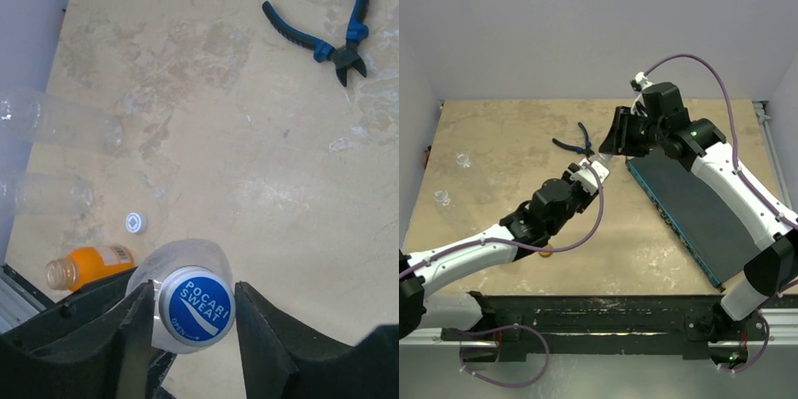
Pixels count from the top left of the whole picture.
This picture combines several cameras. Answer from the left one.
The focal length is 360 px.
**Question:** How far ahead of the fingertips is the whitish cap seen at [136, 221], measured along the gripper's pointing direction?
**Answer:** Approx. 0.285 m.

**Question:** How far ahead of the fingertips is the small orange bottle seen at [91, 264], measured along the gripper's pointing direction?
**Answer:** Approx. 0.212 m.

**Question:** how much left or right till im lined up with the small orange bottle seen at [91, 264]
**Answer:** About 0.135 m to the left, I think.

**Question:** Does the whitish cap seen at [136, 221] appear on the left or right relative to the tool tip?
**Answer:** Left.

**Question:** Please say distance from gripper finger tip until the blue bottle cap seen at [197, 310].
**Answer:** Roughly 0.011 m.

